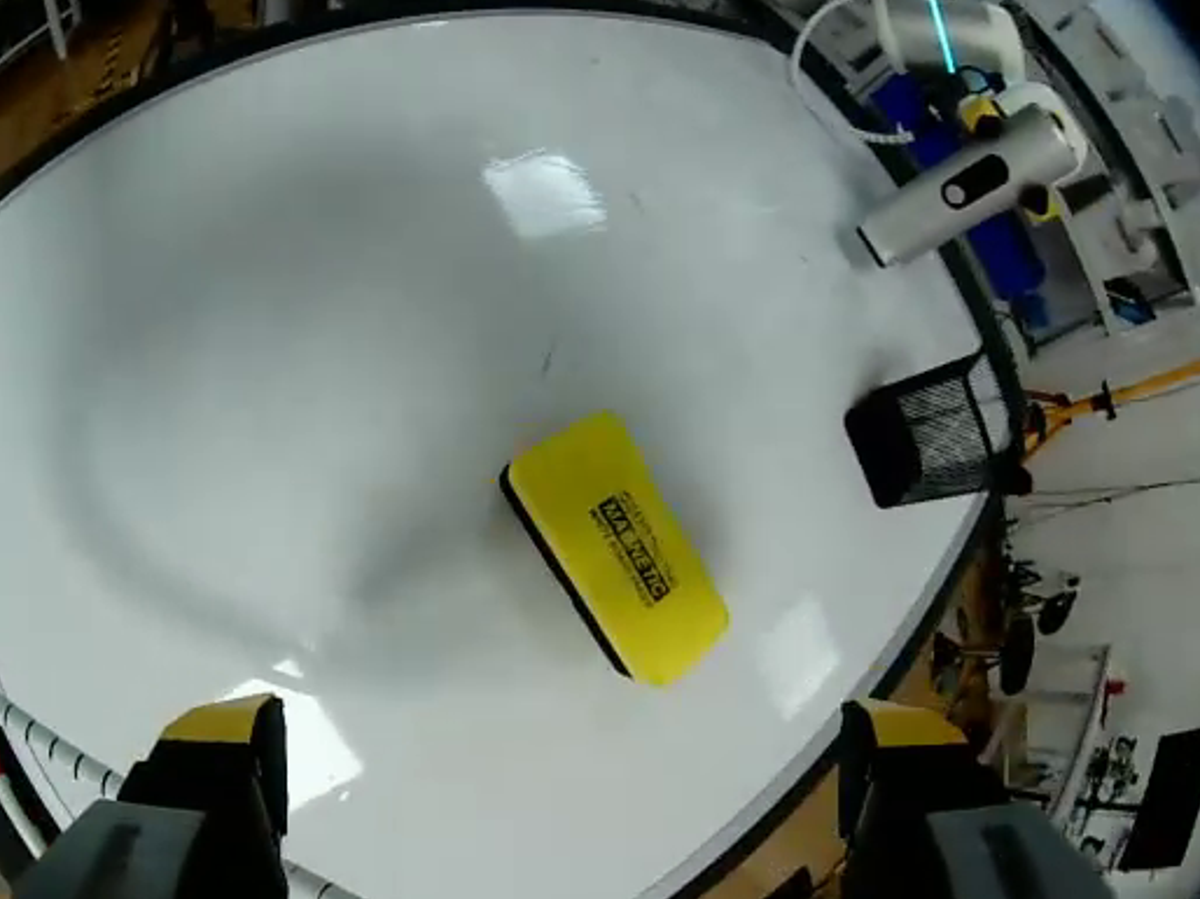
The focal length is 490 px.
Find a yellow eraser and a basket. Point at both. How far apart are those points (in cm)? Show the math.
Yellow eraser: pixel (584, 496), depth ≈ 19.0 cm
Basket: pixel (932, 435), depth ≈ 23.1 cm
Difference across the image ≈ 21.4 cm
Depth difference = 23.1 - 19.0 = 4.1 cm
Total distance = √(difference across the image² + depth difference²) = √(21.4² + 4.1²) = 21.8 cm
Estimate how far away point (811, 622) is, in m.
0.250
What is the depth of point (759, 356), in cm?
26.3
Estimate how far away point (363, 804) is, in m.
0.162
